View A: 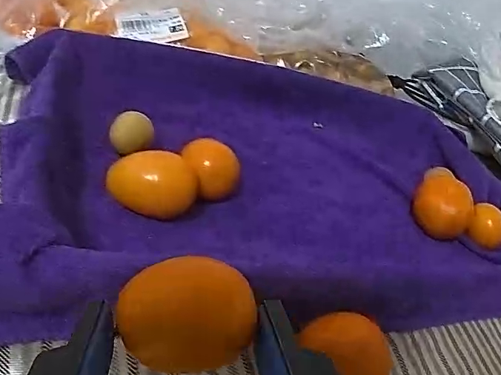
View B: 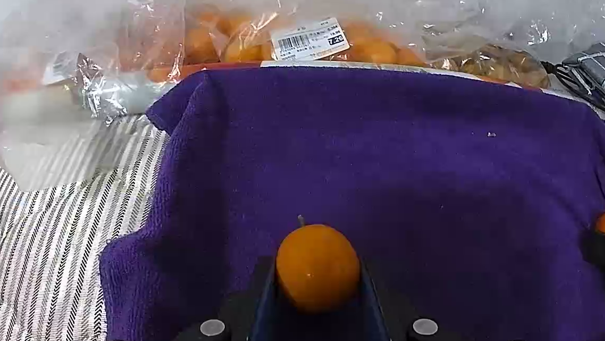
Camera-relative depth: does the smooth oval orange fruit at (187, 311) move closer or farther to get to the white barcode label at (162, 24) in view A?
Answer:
Farther.
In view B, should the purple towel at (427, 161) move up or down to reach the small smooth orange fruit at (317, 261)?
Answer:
Down.
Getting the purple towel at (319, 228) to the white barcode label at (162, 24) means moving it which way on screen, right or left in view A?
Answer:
Left.
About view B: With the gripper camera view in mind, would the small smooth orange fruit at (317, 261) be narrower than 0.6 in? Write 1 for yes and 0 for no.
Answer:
0
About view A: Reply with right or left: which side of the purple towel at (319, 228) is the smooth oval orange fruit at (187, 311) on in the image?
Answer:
Left.
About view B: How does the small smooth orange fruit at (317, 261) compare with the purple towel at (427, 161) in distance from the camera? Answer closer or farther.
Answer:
Closer.
